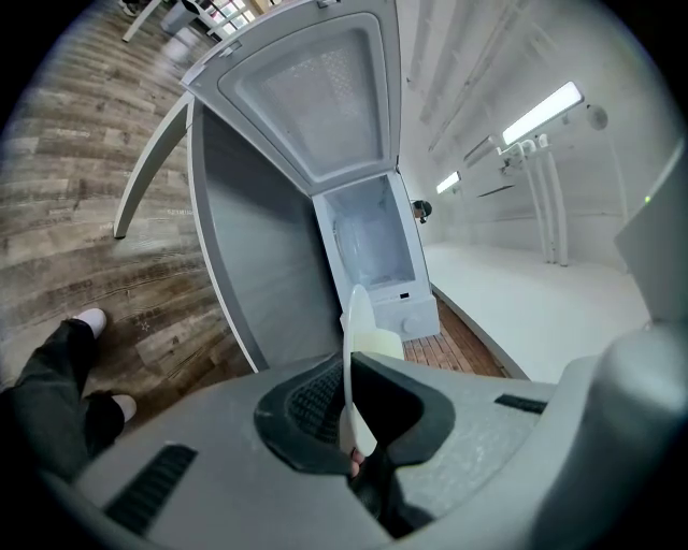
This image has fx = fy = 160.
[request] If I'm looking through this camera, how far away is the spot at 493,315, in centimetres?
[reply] 84.6
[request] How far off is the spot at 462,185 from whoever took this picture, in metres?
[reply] 2.624
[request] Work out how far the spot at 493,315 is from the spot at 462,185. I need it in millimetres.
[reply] 3054
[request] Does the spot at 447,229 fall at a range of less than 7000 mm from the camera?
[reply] Yes
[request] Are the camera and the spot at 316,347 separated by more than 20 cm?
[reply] Yes
